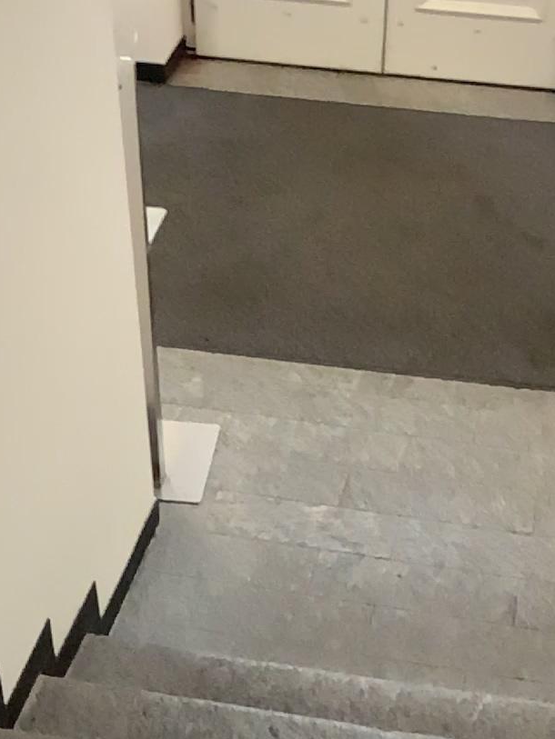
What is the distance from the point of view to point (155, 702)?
341 centimetres

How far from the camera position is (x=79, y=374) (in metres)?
3.55

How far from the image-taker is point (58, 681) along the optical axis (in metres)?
3.48

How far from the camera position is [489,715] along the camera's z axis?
353 centimetres

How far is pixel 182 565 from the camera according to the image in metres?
4.21

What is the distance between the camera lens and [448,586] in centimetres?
416

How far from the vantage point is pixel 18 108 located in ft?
9.84
